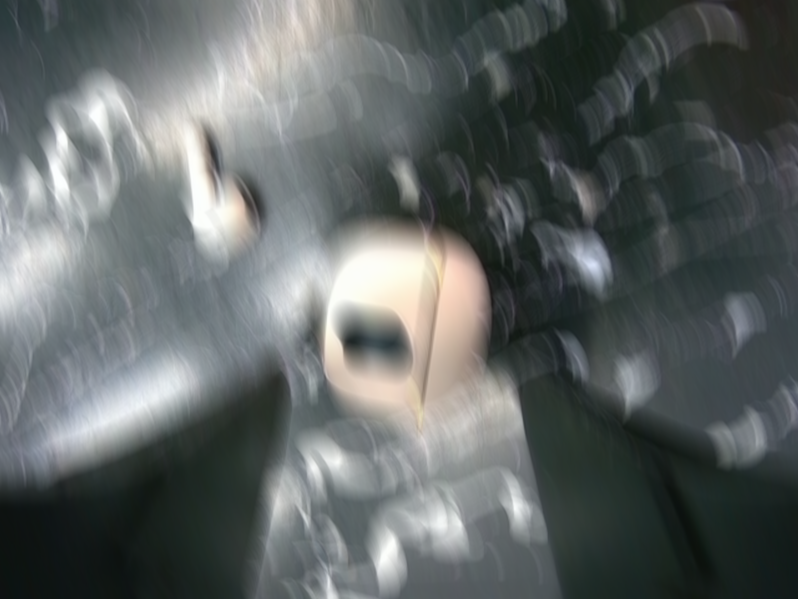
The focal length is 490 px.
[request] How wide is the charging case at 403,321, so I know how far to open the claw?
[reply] 4.4 cm
